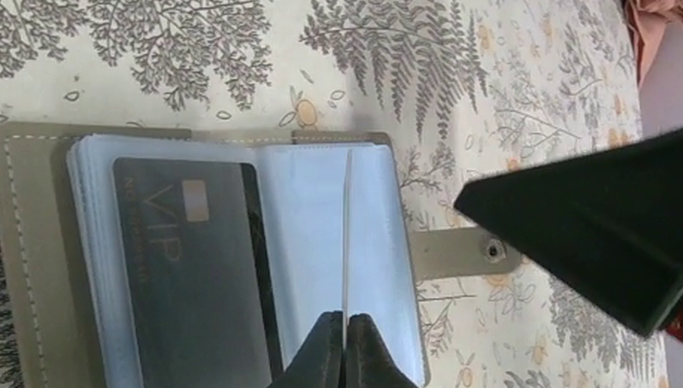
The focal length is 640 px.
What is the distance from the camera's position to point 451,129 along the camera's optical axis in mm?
323

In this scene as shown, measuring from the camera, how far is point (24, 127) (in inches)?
5.73

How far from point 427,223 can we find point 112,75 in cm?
15.9

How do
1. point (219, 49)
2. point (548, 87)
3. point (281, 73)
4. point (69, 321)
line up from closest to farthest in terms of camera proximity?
1. point (69, 321)
2. point (219, 49)
3. point (281, 73)
4. point (548, 87)

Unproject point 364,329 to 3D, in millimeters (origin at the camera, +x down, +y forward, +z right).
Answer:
(28, 130, 5)

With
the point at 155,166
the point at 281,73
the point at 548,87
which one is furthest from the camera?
the point at 548,87

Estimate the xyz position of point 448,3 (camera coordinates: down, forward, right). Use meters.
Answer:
(-0.099, 0.343, 0.056)

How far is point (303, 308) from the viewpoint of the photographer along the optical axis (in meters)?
0.203

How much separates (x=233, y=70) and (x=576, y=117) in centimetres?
34.9

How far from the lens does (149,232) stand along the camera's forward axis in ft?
0.510

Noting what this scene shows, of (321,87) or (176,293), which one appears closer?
(176,293)

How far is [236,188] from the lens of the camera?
0.605ft

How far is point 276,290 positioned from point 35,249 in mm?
73

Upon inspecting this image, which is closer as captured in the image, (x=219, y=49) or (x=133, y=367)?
(x=133, y=367)

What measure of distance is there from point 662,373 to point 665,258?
47.0 cm

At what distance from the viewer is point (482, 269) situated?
26.4 cm

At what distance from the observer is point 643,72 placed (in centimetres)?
69.2

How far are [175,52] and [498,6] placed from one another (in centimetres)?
26.3

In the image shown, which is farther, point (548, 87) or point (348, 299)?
point (548, 87)

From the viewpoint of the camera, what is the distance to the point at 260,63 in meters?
0.222

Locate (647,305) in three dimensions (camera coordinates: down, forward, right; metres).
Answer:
(0.035, 0.198, 0.097)

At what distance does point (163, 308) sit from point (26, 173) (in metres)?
0.043

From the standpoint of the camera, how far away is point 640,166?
0.203 meters
